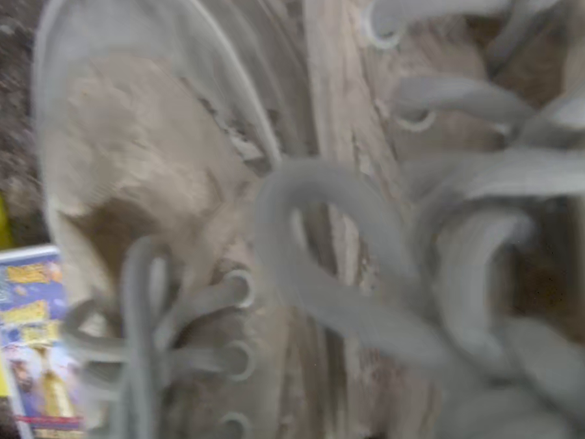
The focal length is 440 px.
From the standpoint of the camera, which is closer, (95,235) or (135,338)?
(135,338)

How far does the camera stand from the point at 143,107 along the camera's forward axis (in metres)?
0.113

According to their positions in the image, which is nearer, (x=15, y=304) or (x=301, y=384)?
(x=301, y=384)

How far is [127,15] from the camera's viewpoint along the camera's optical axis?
10.8 centimetres

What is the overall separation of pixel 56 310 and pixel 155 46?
13.1cm

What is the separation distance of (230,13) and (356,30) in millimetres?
38

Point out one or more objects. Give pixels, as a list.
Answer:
- labelled shoe [552,32]

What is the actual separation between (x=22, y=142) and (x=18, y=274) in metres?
0.054

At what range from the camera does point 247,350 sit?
0.106 meters

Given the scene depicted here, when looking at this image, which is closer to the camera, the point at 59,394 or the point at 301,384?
the point at 301,384

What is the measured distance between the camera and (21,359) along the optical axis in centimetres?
21.9

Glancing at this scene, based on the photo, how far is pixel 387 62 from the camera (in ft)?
0.242

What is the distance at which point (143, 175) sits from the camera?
0.386 ft

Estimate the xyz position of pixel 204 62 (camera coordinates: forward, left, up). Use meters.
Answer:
(0.103, 0.018, 0.033)

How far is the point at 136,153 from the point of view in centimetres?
11.7

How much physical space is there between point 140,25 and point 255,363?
0.076m

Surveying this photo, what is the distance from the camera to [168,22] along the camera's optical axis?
0.104 metres

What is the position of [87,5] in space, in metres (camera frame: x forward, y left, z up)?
(0.113, 0.046, 0.047)
